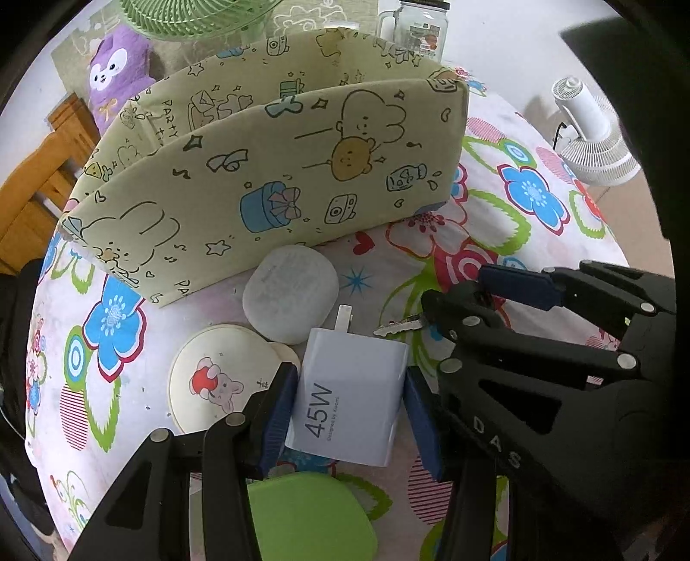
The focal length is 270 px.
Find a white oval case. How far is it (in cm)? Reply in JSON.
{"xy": [290, 298], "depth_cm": 13.2}
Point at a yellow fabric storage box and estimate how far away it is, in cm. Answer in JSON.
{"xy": [268, 181], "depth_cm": 9.6}
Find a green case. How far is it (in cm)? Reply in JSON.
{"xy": [306, 514], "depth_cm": 10.0}
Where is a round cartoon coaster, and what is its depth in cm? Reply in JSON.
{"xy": [216, 384], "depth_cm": 12.3}
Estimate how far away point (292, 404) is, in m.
0.10
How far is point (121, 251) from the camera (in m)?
0.09
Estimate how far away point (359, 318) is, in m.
0.15
